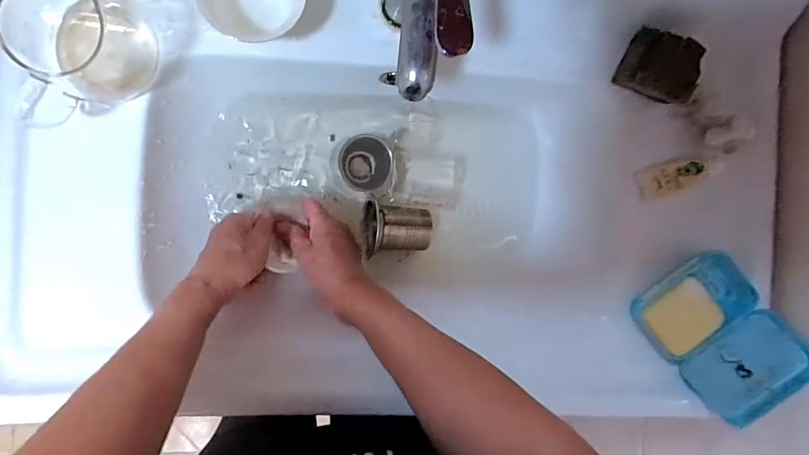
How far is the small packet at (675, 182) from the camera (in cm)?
47.3
